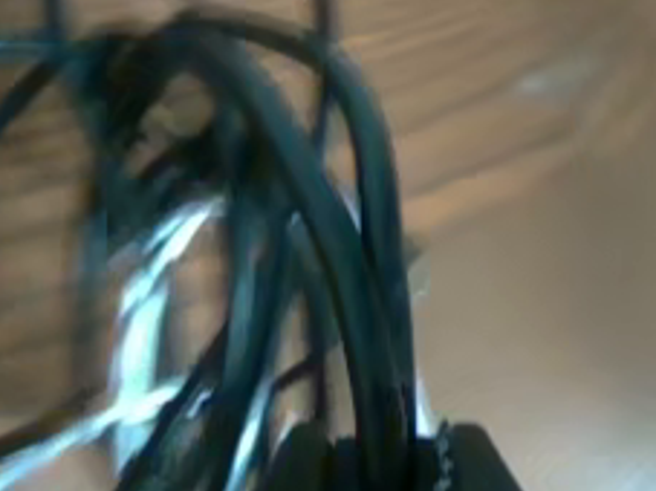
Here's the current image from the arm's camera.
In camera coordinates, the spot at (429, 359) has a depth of 36.7 cm.
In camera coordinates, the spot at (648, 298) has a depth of 48.2 cm.
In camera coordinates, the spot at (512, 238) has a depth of 41.0 cm.
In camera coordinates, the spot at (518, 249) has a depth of 41.1 cm.
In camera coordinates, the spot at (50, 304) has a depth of 26.6 cm.
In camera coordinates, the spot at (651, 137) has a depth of 50.5 cm.
